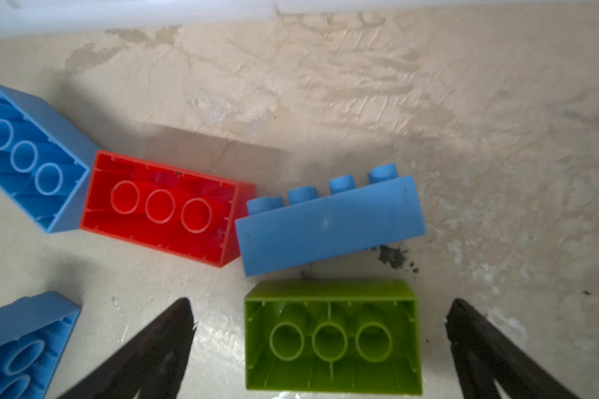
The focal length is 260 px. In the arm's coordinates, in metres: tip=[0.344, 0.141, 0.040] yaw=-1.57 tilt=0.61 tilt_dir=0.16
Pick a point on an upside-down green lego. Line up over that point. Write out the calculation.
Upside-down green lego: at (333, 338)
Where the gripper would land: (319, 316)
Offset right in the image ≈ 0.005 m
Offset up in the image ≈ -0.009 m
Image right, in the arm's axes = (cos(yaw), sin(yaw)) = (cos(-1.57), sin(-1.57)) = (0.001, -1.000)
Image up, in the arm's axes = (-sin(yaw), cos(yaw)) = (1.000, 0.001)
Move = offset right × image right + offset up × image up = 0.005 × (0.001, -1.000) + (-0.009) × (1.000, 0.001) = (-0.009, -0.005) m
Goal = tip + move = (0.344, 0.141) + (-0.009, -0.005) = (0.335, 0.136) m
Distance to move = √((-0.009)² + (-0.005)²) = 0.010 m
Lined up before moving (within 0.02 m)? 0.010 < 0.02, so yes
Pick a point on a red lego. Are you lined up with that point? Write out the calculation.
Red lego: at (164, 207)
Where the gripper would land: (319, 316)
Offset right in the image ≈ -0.063 m
Offset up in the image ≈ 0.039 m
Image right, in the arm's axes = (cos(yaw), sin(yaw)) = (cos(-1.57), sin(-1.57)) = (0.001, -1.000)
Image up, in the arm's axes = (-sin(yaw), cos(yaw)) = (1.000, 0.001)
Move = offset right × image right + offset up × image up = -0.063 × (0.001, -1.000) + 0.039 × (1.000, 0.001) = (0.039, 0.063) m
Goal = tip + move = (0.344, 0.141) + (0.039, 0.063) = (0.383, 0.204) m
Distance to move = √(0.039² + 0.063²) = 0.074 m
Lined up (within 0.02 m)? 0.074 ≥ 0.02, so no
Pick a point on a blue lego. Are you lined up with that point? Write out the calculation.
Blue lego: at (329, 221)
Where the gripper would land: (319, 316)
Offset right in the image ≈ 0.005 m
Offset up in the image ≈ 0.034 m
Image right, in the arm's axes = (cos(yaw), sin(yaw)) = (cos(-1.57), sin(-1.57)) = (0.001, -1.000)
Image up, in the arm's axes = (-sin(yaw), cos(yaw)) = (1.000, 0.001)
Move = offset right × image right + offset up × image up = 0.005 × (0.001, -1.000) + 0.034 × (1.000, 0.001) = (0.034, -0.005) m
Goal = tip + move = (0.344, 0.141) + (0.034, -0.005) = (0.378, 0.136) m
Distance to move = √(0.034² + (-0.005)²) = 0.034 m
Lined up (within 0.02 m)? 0.034 ≥ 0.02, so no
